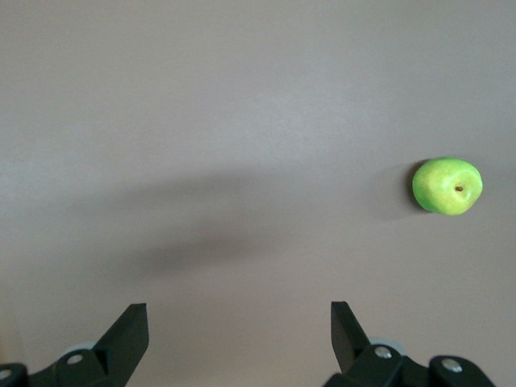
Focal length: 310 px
1. How much more must the gripper move forward for its fingers to be level with the green apple at pixel (447, 183) in centimeters? Roughly is fine.
25 cm
2. Sideways and up-down adjustment to point the claw at the green apple at pixel (447, 183) in centimeters? Roughly is fine.
right by 26 cm, up by 5 cm
